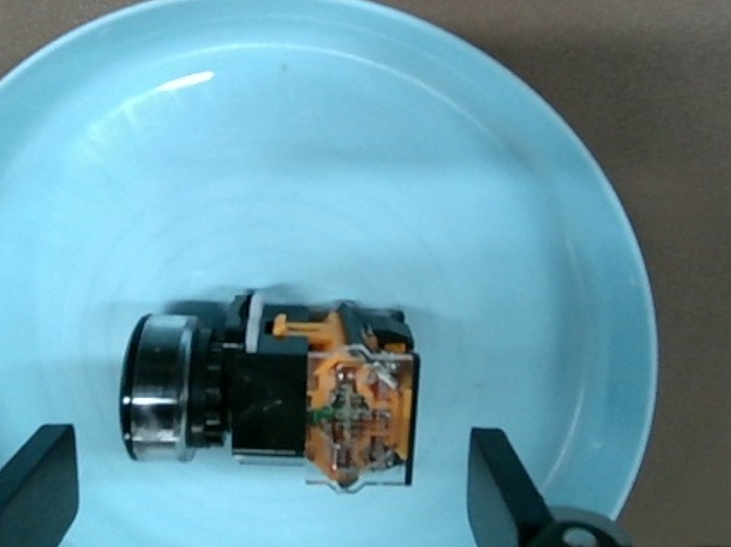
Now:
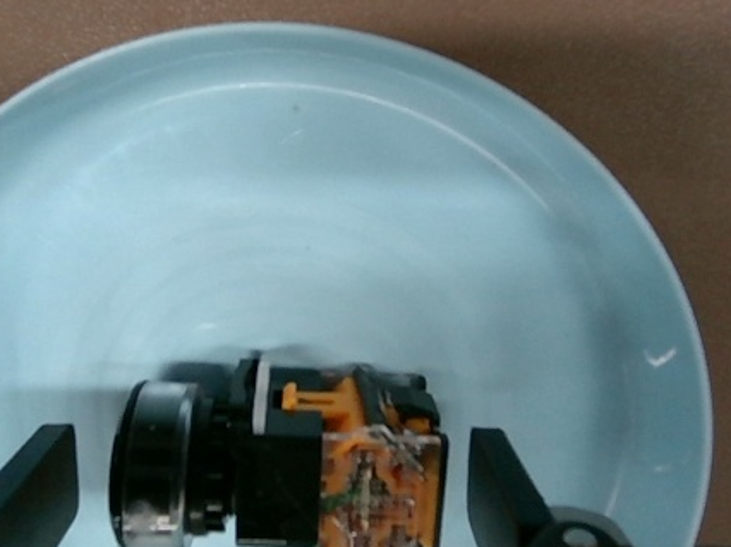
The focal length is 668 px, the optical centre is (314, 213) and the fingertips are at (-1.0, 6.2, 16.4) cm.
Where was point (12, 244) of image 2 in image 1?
[29, 194]
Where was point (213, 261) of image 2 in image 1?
[212, 207]
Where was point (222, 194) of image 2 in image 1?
[220, 147]
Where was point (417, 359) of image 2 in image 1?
[398, 297]
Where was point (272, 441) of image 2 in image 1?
[264, 360]
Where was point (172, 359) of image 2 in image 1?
[175, 296]
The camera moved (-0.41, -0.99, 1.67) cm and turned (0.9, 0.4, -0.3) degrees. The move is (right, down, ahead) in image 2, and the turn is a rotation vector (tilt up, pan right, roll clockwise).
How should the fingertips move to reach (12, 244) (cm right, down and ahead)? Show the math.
Match in image 1: (29, 194)
Lens distortion: small
Without the rotation = (29, 194) rotated by (-0.9, -0.4, 0.3) degrees = (24, 203)
Disparity in y = 203 - 244 = -41 px
Pixels from centre = 203 - 213 = -10 px
Depth = (focal length · move down - pixels from centre · move ahead) / disparity = (668 · (-0.99) - (-10) · 1.67) / (-41) = (-661.32 - (-16.7)) / (-41) = -644.62 / (-41) = 15.7 cm
Right of the camera = (x - centre x) · depth / focal length = (12 - 314) · 15.7 / 668 = -7.1 cm
Down from the camera = (y - centre y) · depth / focal length = (244 - 213) · 15.7 / 668 = 0.7 cm
From the fingertips = (right, down, depth) - fingertips = (-7.1, 0.7, 15.7) - (-1.0, 6.2, 16.4) = (-6.1, -5.5, -0.7) cm
Would closing now pinch that exact spot? no
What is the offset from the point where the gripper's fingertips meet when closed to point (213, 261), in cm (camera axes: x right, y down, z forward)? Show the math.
Match in image 1: (212, 207)
Lens distortion: small
Without the rotation = (212, 207) rotated by (-0.9, -0.4, 0.3) degrees = (207, 217)
Disparity in y = 217 - 261 = -44 px
Pixels from centre = 217 - 213 = 4 px
Depth = (focal length · move down - pixels from centre · move ahead) / disparity = (668 · (-0.99) - 4 · 1.67) / (-44) = (-661.32 - 6.68) / (-44) = -668 / (-44) = 15.2 cm
Right of the camera = (x - centre x) · depth / focal length = (213 - 314) · 15.2 / 668 = -2.3 cm
Down from the camera = (y - centre y) · depth / focal length = (261 - 213) · 15.2 / 668 = 1.1 cm
From the fingertips = (right, down, depth) - fingertips = (-2.3, 1.1, 15.2) - (-1.0, 6.2, 16.4) = (-1.3, -5.1, -1.2) cm
Would closing now pinch that exact spot? no
